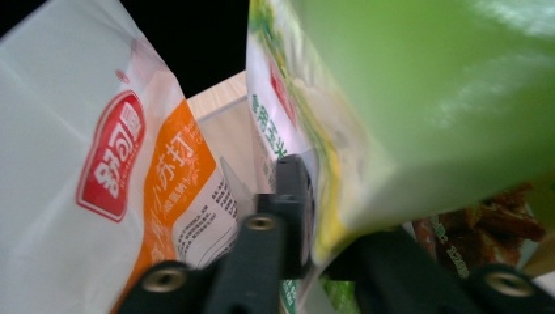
With the spot at pixel column 259, row 234 as zero, what's the depth of the spot at pixel column 149, row 84?
[a] 5 centimetres
[b] 3 centimetres
[c] 7 centimetres
[d] 4 centimetres
Answer:
[a] 5 centimetres
Give the depth of the spot at pixel column 263, row 281 relative to the camera.
[a] 5 centimetres
[b] 2 centimetres
[c] 3 centimetres
[d] 1 centimetre
Answer:
[a] 5 centimetres
distance the spot at pixel column 207, row 153 and the spot at pixel column 477, row 257
[a] 3 centimetres
[b] 14 centimetres
[c] 7 centimetres
[d] 2 centimetres
Answer:
[b] 14 centimetres
